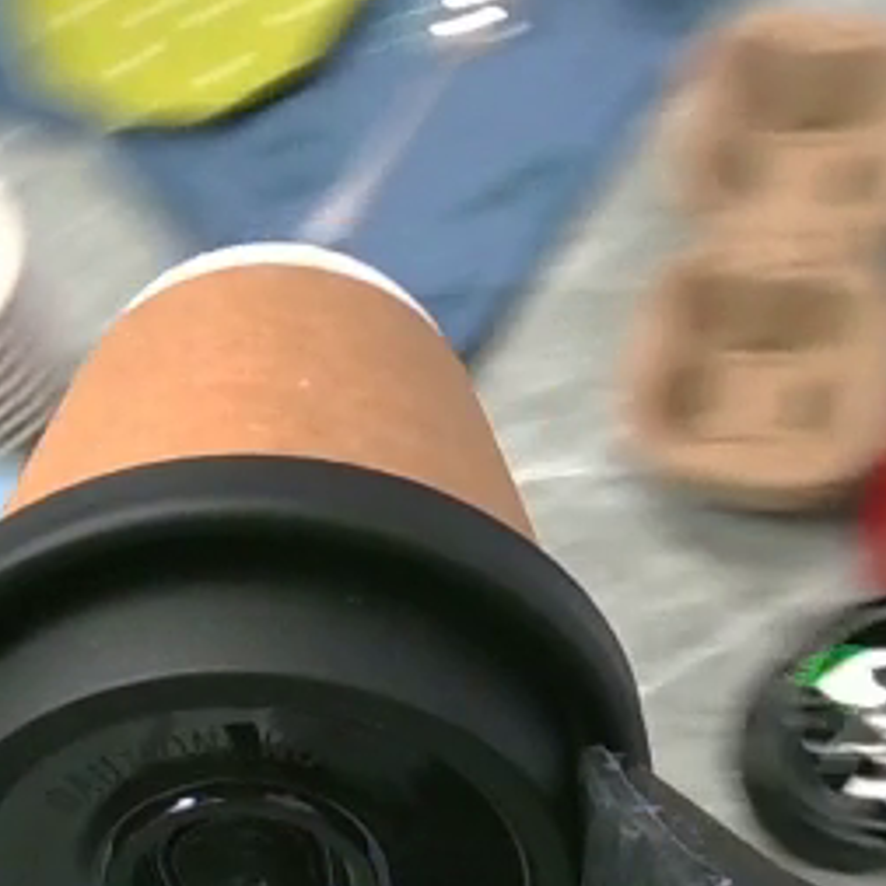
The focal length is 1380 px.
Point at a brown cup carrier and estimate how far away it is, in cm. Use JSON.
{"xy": [772, 351], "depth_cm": 58.7}
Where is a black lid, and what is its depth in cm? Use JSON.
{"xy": [250, 712], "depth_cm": 13.5}
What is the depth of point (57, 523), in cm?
13.7
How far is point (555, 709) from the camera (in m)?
0.144
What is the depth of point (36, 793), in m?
0.142
